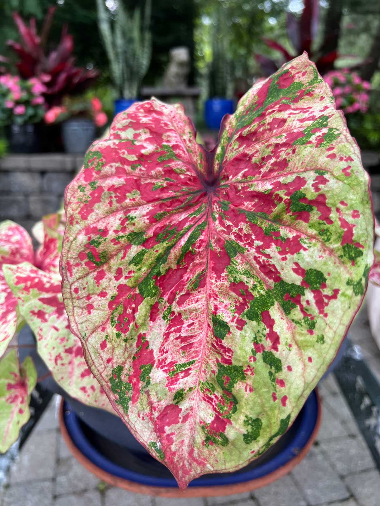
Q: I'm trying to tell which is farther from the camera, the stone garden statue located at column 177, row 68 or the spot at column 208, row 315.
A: stone garden statue located at column 177, row 68
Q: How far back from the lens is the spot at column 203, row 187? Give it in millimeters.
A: 1202
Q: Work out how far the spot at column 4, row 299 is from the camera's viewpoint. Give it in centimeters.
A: 130.6
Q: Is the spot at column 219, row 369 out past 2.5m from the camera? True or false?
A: False
